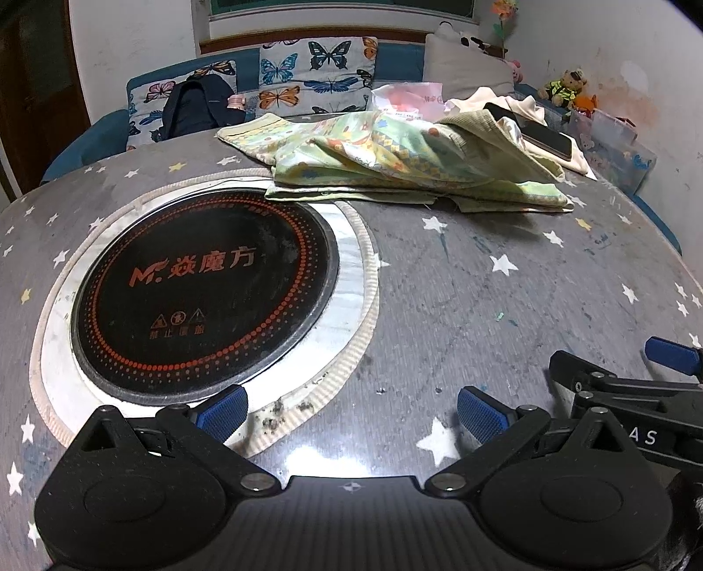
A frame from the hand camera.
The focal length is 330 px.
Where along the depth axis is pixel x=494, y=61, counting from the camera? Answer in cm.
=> Roughly 138.9 centimetres
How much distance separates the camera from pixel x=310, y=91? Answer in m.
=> Roughly 1.354 metres
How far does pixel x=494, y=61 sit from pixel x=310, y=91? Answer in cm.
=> Roughly 112.1 centimetres
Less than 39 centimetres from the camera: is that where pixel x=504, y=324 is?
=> Yes
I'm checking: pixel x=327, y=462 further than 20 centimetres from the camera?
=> No
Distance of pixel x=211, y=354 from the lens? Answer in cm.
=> Roughly 18.9 centimetres
